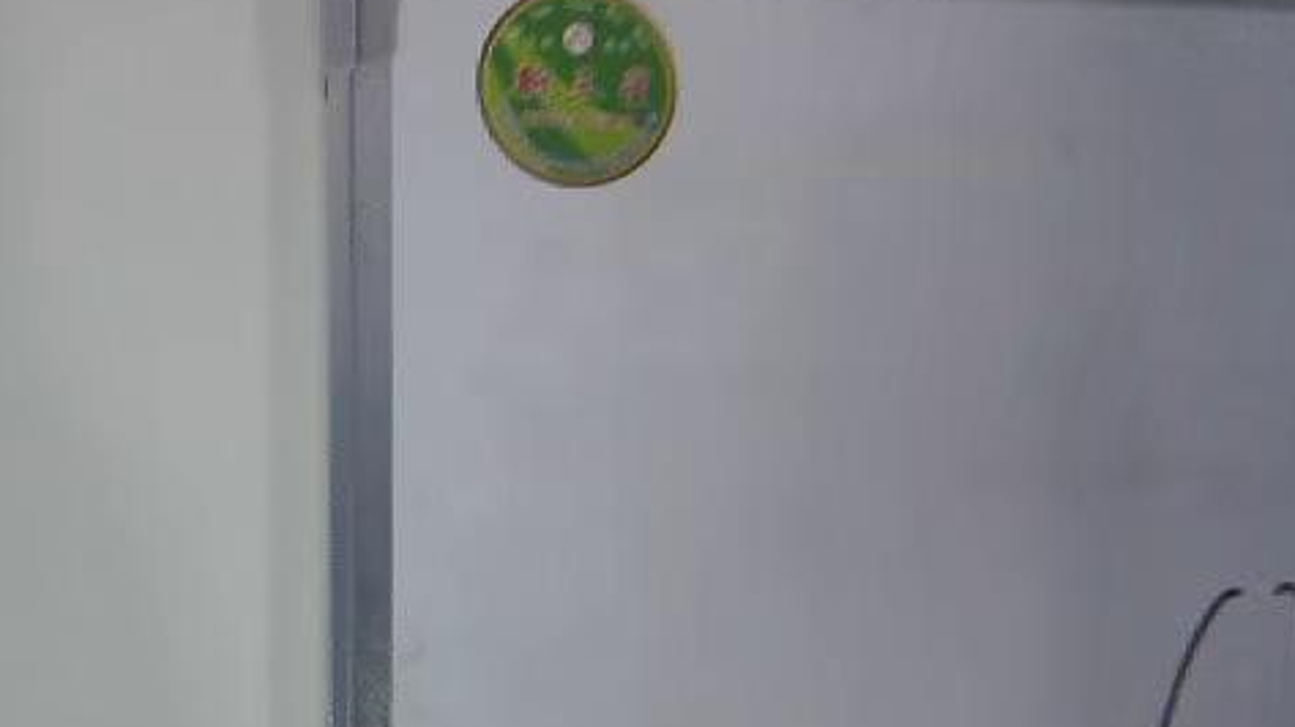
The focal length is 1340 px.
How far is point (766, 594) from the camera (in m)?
0.368
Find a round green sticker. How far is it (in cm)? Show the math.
Location: (575, 80)
Edges: (479, 84), (676, 84)
Size in pixels = 676 - 479 = 197 px
Actual size: about 5.4 cm
Depth = focal length * actual size / size in pixels = 1340 * 5.4 / 197 = 36.7 cm
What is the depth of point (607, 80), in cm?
36.8
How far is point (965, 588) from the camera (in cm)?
37.4
